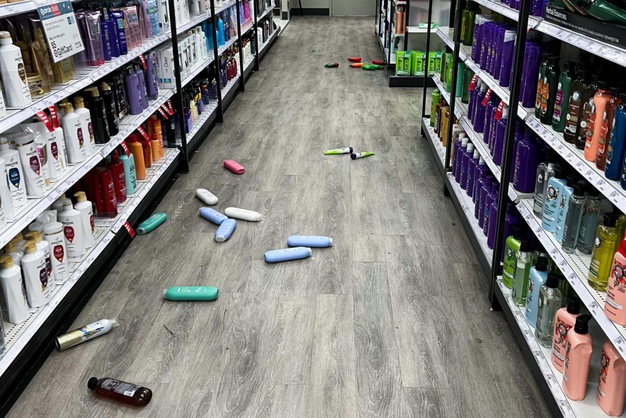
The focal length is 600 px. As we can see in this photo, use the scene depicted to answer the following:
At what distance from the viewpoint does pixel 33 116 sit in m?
2.73

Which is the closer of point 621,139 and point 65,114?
point 621,139

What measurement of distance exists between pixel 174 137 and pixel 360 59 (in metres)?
5.40

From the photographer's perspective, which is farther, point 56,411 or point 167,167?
point 167,167

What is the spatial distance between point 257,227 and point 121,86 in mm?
1205

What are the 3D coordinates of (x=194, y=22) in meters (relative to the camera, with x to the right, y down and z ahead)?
(-1.00, -1.57, 5.04)

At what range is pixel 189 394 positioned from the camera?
2.38 m

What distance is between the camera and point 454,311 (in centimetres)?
293

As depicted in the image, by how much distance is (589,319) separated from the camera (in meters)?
2.19

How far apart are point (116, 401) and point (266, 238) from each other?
155 centimetres

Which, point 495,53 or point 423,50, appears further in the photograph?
point 423,50

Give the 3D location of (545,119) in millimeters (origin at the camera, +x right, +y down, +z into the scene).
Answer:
(948, -365, 2438)

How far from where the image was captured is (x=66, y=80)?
289cm

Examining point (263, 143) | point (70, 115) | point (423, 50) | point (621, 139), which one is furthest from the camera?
point (423, 50)

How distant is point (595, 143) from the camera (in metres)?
2.00

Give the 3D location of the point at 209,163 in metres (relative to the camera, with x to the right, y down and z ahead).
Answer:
(-0.86, -0.38, 5.00)

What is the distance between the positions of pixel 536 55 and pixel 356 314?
143 cm

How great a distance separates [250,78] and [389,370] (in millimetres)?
6341

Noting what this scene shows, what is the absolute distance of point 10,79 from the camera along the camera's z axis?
7.77 ft

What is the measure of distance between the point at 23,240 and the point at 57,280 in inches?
12.1

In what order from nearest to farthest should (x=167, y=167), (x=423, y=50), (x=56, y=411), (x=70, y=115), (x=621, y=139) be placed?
(x=621, y=139) < (x=56, y=411) < (x=70, y=115) < (x=167, y=167) < (x=423, y=50)

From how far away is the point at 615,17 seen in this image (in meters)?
1.84

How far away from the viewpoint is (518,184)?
9.04 feet
